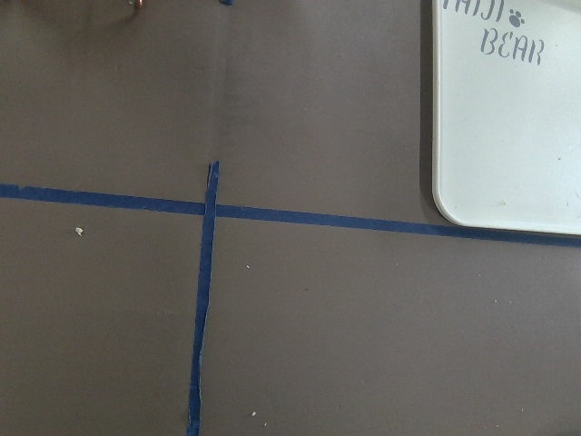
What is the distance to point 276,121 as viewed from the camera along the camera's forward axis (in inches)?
14.13

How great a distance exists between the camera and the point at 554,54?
0.458 m

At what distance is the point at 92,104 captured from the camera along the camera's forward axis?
1.041 feet

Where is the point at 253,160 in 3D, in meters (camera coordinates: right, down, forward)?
(-0.031, -0.050, 0.350)

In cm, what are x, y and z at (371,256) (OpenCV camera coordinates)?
(7.1, 3.2, 37.3)

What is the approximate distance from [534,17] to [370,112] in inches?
9.27

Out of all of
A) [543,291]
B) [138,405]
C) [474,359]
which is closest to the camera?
[138,405]

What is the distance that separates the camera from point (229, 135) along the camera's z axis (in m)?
0.346

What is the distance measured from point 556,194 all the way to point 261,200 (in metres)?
0.316

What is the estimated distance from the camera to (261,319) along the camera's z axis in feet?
1.116

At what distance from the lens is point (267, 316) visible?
1.120 ft

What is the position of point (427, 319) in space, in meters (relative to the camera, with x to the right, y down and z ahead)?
(0.124, 0.090, 0.384)

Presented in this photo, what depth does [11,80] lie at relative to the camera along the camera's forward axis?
0.994 ft

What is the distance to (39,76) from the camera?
0.308 metres

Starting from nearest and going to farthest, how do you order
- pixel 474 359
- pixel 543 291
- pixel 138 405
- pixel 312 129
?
pixel 138 405
pixel 312 129
pixel 474 359
pixel 543 291

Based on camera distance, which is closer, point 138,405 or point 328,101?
point 138,405

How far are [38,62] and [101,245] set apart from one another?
14.3 cm

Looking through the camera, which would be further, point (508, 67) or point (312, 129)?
point (508, 67)

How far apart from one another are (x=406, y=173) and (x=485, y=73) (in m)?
0.143

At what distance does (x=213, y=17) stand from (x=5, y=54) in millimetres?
157

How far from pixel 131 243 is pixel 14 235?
77mm

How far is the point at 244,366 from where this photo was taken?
1.091 feet

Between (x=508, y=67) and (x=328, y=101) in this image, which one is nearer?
(x=328, y=101)
